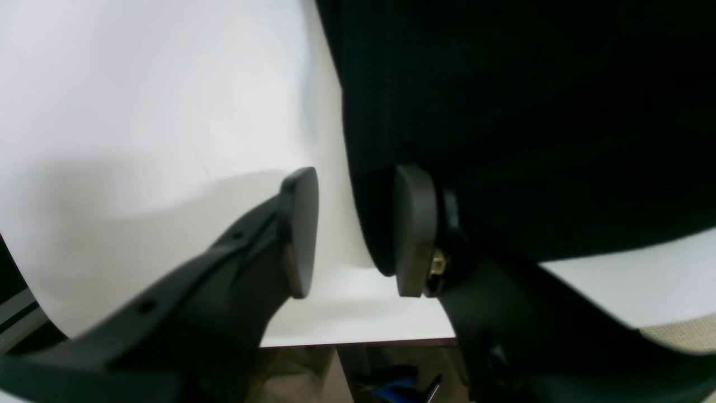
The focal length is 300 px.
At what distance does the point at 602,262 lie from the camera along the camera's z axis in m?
0.114

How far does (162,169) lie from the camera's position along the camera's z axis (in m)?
0.149

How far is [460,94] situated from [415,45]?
0.069ft

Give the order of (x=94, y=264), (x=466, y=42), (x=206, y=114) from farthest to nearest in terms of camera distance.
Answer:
1. (x=94, y=264)
2. (x=206, y=114)
3. (x=466, y=42)

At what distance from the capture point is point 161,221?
16.3 cm

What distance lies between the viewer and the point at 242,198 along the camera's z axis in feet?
0.469

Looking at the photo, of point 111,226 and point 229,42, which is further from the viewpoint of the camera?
point 111,226

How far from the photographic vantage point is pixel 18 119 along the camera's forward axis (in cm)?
16.4

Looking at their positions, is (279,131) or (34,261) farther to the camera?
(34,261)

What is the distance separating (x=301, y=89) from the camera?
0.383 feet

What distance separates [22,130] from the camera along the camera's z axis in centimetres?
16.7

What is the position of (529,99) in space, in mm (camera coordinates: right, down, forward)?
(53, -34, 97)

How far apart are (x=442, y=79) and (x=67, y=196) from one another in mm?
218

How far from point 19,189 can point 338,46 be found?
0.228 meters

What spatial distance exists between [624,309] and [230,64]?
0.187 metres

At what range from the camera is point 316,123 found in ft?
0.395

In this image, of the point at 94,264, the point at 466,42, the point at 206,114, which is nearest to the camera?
the point at 466,42

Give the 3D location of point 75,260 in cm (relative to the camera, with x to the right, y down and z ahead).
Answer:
(-19.1, 3.7, 19.8)

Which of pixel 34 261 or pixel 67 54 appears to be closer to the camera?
pixel 67 54

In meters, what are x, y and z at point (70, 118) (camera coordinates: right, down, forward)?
(-0.151, -0.044, 0.154)

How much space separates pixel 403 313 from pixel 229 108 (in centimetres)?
12.0

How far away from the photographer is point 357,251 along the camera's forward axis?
5.42 inches

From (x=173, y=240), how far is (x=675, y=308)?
23.3 cm
